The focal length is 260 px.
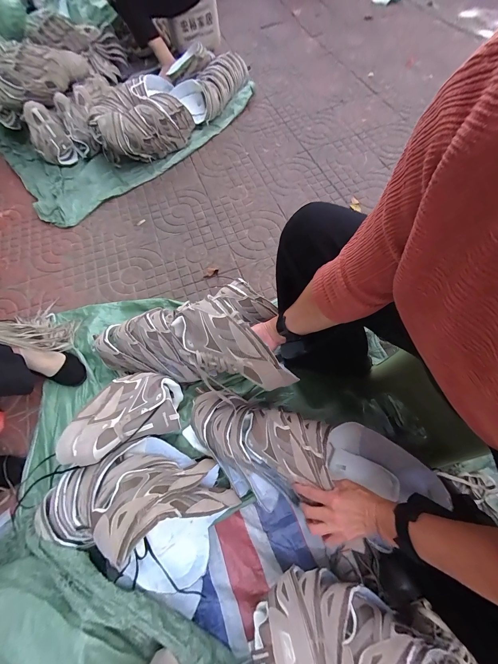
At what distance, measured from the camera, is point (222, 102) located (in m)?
1.273

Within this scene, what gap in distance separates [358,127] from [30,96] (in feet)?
4.471

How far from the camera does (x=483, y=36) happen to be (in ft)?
4.402

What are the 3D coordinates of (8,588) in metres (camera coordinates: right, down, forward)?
(-0.427, 0.456, 0.467)

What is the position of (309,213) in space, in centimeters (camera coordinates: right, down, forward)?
(10.5, -20.4, 45.2)

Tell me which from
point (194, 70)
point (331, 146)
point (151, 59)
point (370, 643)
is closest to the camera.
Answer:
point (370, 643)

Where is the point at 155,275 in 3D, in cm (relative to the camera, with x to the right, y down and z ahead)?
(-33.5, -20.2, 94.4)

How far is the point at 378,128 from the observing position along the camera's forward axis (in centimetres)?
115.1

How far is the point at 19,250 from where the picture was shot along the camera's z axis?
1.014 m

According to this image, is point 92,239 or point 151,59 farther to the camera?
point 151,59

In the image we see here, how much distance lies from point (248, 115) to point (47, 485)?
165.0cm

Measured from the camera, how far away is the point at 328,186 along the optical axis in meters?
1.058

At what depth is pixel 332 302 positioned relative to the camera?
0.392m

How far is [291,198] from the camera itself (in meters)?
1.052

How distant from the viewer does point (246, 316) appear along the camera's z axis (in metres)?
0.716

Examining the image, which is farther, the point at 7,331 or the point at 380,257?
the point at 7,331

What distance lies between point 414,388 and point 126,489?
2.023ft

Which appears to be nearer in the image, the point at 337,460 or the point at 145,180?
the point at 337,460

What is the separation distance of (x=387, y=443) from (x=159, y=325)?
1.969 ft

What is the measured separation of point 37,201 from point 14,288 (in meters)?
0.404

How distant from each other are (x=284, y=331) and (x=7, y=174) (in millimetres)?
1451

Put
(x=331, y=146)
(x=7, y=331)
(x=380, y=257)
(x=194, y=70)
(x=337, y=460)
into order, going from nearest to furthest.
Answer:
(x=380, y=257), (x=337, y=460), (x=7, y=331), (x=331, y=146), (x=194, y=70)

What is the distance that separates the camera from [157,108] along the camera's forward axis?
1.063 m
